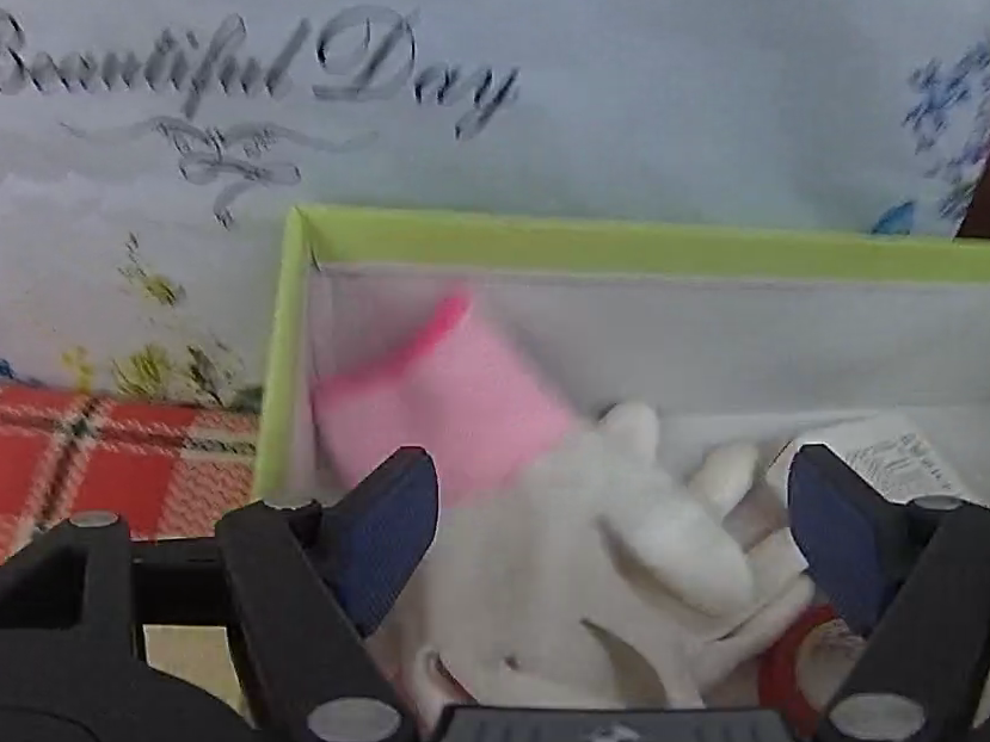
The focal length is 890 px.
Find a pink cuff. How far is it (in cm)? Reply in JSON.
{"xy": [462, 395], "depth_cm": 26.4}
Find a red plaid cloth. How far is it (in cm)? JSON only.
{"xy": [5, 459], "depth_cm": 25.0}
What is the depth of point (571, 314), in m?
0.273
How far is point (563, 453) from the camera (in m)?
0.268
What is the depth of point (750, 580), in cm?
24.3
